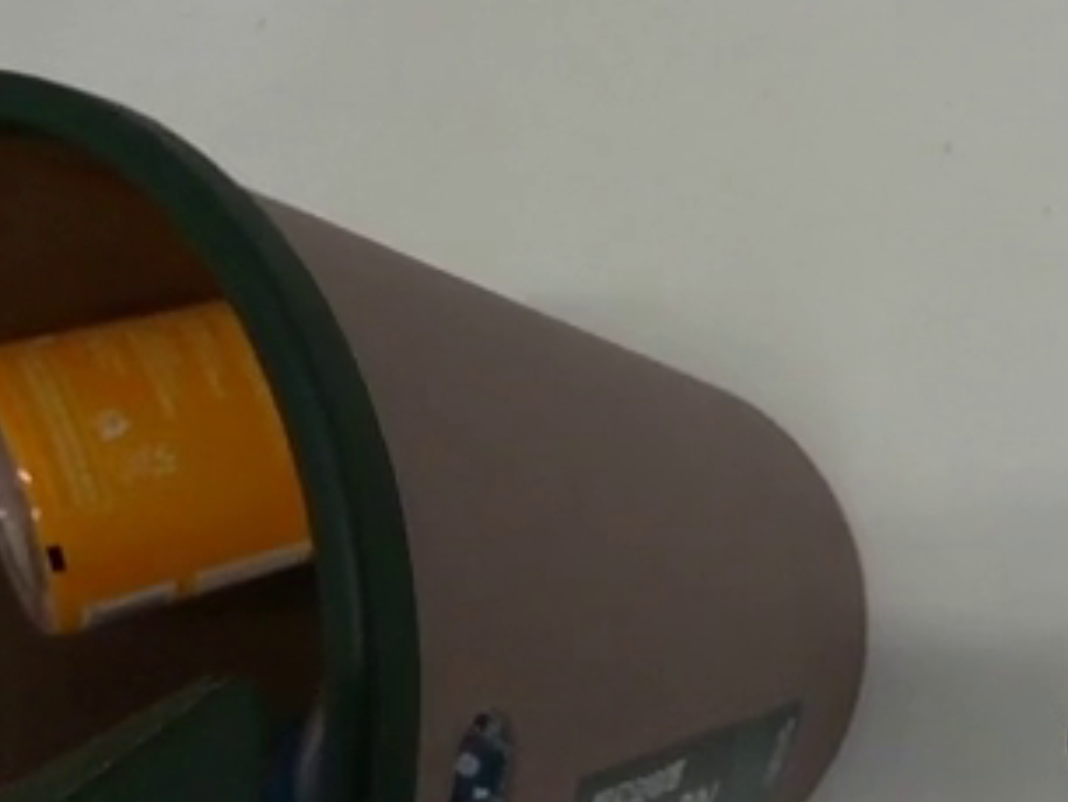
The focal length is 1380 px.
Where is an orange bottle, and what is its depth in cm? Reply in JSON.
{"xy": [141, 478], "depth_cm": 27.7}
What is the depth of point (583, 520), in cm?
24.4
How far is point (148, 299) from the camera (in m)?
0.296
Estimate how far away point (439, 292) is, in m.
0.249
